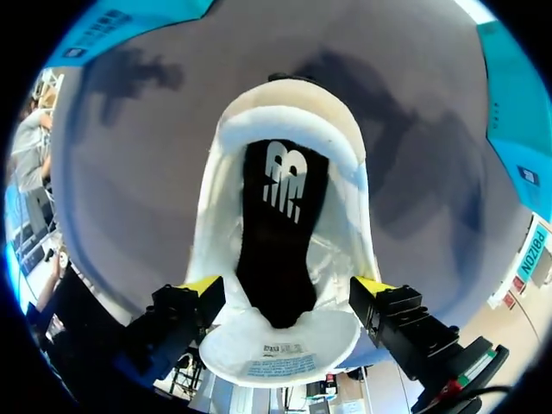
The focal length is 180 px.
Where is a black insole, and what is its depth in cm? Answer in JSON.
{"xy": [276, 224], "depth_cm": 13.7}
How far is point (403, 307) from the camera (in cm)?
6.1
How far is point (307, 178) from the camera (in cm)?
12.3
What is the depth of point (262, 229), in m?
0.138
